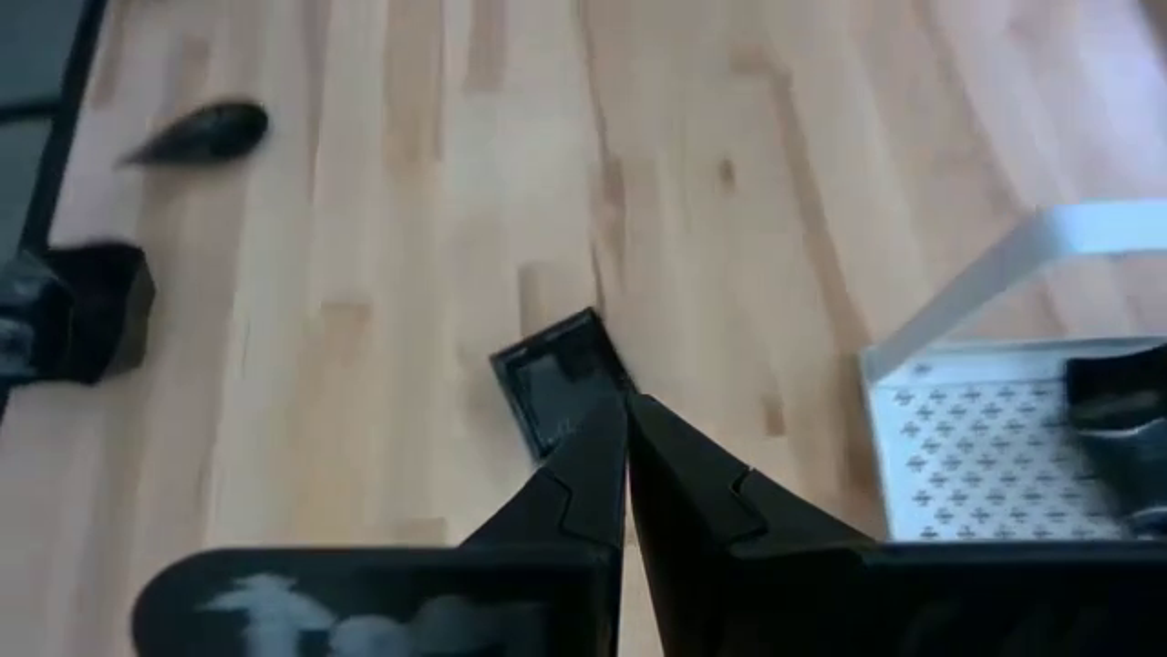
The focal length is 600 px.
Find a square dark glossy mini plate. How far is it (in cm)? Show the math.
Position in the image: (557, 371)
Edge pixels: (513, 409), (617, 358)
Size in pixels = sqrt((617 - 513)**2 + (409 - 358)**2) = 116 px
Physical size ~ 6.1 cm
Depth = focal length * physical size / size in pixels = 600 * 6.1 / 116 = 31.6 cm
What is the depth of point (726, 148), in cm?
35.3
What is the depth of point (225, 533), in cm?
31.4
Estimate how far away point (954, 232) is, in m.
0.319
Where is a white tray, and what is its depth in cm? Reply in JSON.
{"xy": [987, 475], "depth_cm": 27.5}
